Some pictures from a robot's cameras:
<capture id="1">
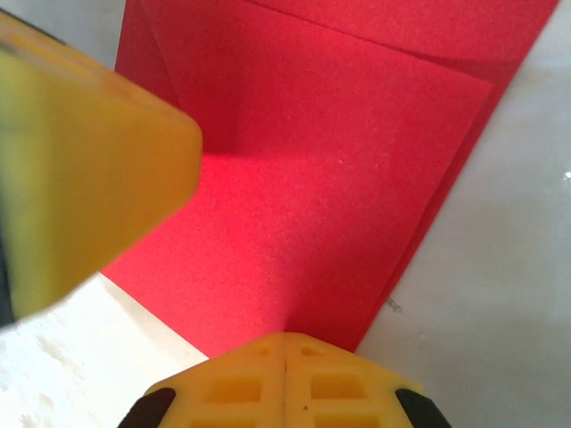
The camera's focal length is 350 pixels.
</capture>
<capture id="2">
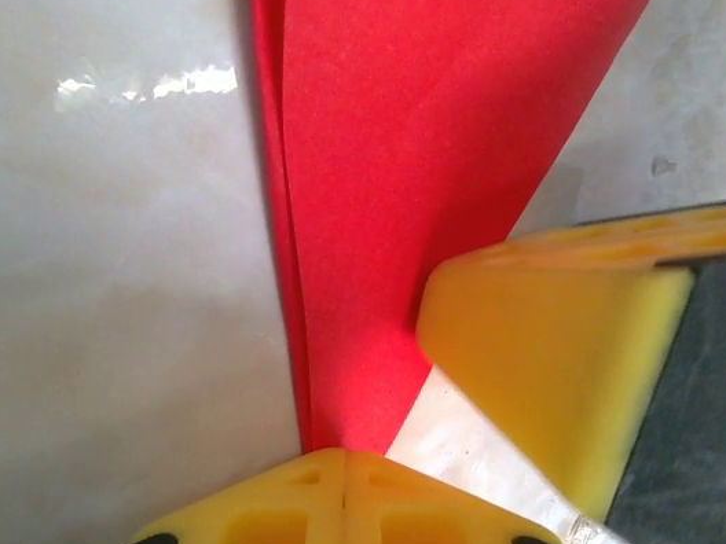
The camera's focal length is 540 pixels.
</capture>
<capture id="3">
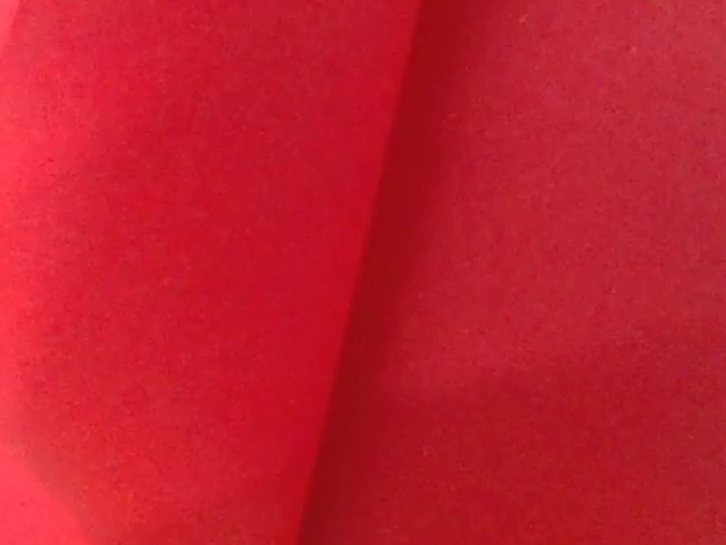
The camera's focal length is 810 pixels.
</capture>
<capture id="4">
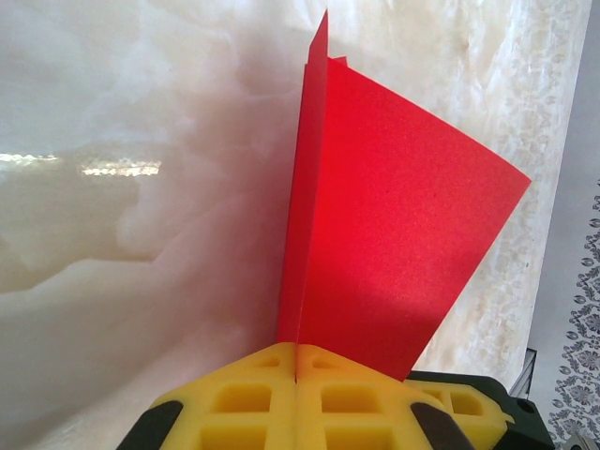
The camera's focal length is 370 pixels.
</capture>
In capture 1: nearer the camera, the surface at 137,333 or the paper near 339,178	the paper near 339,178
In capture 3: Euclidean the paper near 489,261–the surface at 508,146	0.4 inches
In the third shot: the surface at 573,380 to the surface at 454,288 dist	0.5 inches
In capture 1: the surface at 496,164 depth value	2.6 inches
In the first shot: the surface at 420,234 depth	2.9 inches
